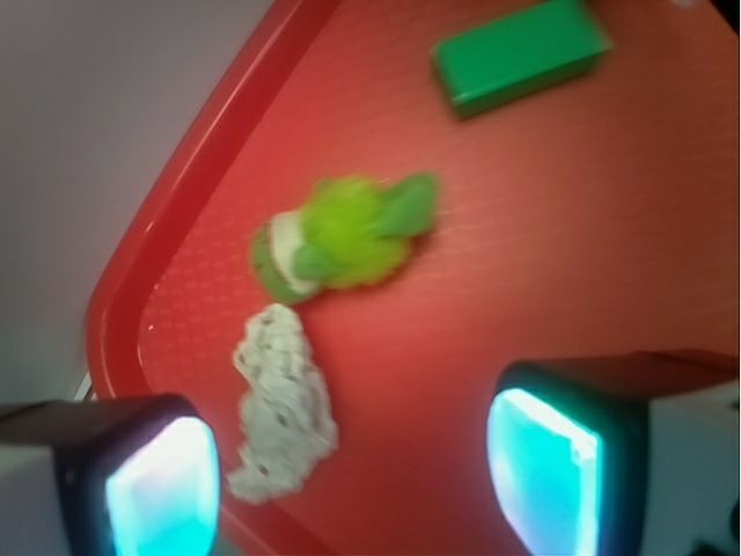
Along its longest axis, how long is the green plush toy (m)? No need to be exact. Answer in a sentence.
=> The length of the green plush toy is about 0.07m.
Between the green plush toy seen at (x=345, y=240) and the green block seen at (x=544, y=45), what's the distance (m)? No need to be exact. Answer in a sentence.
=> The estimated distance from the green block seen at (x=544, y=45) to the green plush toy seen at (x=345, y=240) is 0.11m.
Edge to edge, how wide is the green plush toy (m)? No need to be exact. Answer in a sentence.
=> A grasp on the green plush toy requires a jaw opening of about 0.04m.
